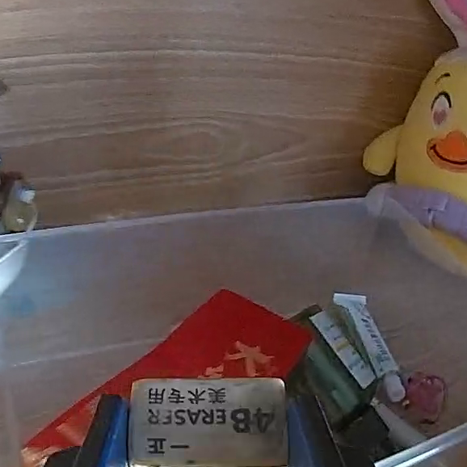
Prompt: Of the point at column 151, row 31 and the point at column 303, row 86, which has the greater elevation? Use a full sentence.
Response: The one that's higher is the point at column 151, row 31.

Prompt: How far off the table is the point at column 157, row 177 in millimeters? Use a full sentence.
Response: Measured up from the table, the point at column 157, row 177 is at 34mm.

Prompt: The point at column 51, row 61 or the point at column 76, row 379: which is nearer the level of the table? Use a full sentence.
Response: Of the point at column 51, row 61 and the point at column 76, row 379, the point at column 76, row 379 is lower.

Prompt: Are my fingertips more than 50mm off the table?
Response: Yes

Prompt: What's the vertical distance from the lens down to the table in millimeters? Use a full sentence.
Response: The lens's height over the table is 212mm.

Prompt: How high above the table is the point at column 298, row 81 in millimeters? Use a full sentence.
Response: The point at column 298, row 81 is 109mm above the table.

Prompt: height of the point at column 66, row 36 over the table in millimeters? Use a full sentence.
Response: Measured up from the table, the point at column 66, row 36 is at 143mm.

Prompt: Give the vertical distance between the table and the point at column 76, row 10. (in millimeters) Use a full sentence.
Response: Measured up from the table, the point at column 76, row 10 is at 159mm.

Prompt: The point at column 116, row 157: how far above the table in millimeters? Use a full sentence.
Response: Measured up from the table, the point at column 116, row 157 is at 54mm.

